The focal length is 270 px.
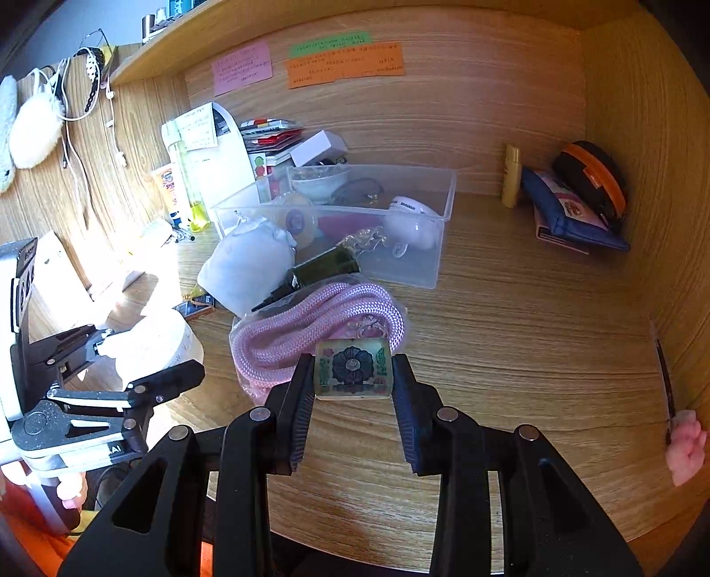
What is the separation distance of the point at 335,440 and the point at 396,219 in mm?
164

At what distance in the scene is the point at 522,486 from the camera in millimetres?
44

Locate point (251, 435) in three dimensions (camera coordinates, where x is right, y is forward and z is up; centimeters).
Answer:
(-2.7, 6.4, -3.8)

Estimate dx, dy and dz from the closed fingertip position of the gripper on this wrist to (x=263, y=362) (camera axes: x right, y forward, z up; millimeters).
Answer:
(-58, 40, -7)

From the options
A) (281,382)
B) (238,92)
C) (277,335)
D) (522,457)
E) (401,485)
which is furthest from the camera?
(238,92)

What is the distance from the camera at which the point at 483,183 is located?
0.405 meters

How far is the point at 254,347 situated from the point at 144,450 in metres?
0.104

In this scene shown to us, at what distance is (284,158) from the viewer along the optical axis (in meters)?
0.403

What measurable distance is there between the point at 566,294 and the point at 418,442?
24.9 centimetres

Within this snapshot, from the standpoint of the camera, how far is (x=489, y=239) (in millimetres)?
303

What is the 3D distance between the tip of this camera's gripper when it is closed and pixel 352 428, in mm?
49

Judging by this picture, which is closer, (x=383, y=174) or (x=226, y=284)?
(x=226, y=284)

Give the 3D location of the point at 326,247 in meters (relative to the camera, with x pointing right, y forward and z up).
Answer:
(-0.023, 0.258, 0.045)

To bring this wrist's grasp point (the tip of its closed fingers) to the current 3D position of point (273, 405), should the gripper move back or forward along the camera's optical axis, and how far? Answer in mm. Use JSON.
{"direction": "back", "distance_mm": 49}

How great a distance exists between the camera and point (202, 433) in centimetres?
6.8

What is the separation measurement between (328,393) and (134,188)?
1.760 ft

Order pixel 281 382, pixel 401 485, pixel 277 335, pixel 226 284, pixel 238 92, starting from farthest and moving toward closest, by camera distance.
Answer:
pixel 238 92 → pixel 226 284 → pixel 277 335 → pixel 281 382 → pixel 401 485

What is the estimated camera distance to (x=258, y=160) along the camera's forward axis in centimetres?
38.6

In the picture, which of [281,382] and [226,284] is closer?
[281,382]

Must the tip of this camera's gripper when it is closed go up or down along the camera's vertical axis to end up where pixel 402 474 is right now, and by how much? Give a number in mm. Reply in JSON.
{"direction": "down", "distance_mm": 61}

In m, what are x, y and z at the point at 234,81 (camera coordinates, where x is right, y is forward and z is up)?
(-0.232, 0.386, 0.427)

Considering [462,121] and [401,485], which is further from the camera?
[462,121]

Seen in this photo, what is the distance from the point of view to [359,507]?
112 mm

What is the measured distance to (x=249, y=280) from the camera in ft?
0.744

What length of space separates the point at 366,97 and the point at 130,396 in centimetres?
48.9

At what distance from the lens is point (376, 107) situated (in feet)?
1.245

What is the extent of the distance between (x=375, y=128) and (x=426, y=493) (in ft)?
1.594
